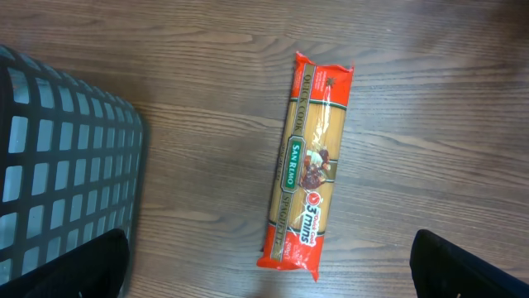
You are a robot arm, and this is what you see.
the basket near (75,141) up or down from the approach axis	Down.
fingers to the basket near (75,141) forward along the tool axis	16.0 cm.
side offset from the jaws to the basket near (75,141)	18.1 cm to the left.
